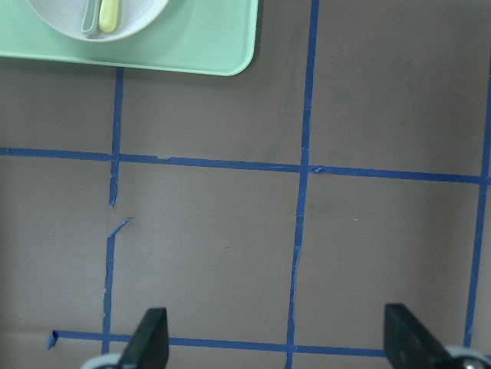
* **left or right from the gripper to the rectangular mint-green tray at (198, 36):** left
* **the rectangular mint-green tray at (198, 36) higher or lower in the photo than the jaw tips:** higher
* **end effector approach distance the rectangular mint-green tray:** 313 mm
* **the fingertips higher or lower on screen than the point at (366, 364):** higher
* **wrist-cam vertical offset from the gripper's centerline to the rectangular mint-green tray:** up: 215 mm
